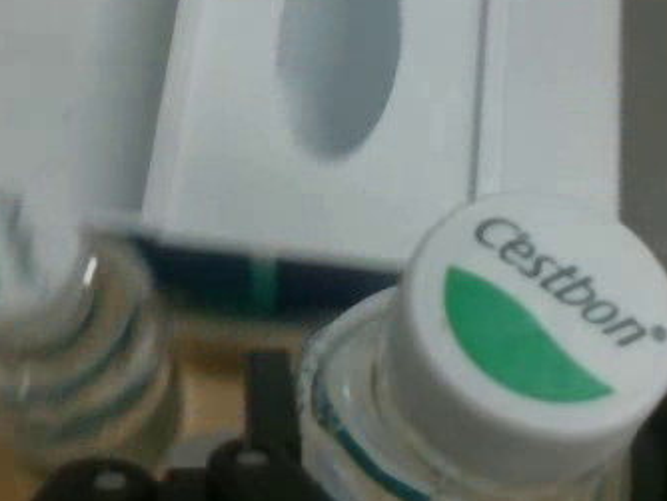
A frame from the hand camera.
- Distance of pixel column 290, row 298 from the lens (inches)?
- 16.0in, roughly.
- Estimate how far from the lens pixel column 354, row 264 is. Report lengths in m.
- The depth is 0.368m.
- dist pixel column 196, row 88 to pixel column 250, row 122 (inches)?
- ~0.8in
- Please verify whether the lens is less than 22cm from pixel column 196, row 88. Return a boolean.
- False
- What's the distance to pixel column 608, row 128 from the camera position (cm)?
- I'd estimate 46.7cm.
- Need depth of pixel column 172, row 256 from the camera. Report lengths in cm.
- Pixel column 172, row 256 sits about 37.4cm away.
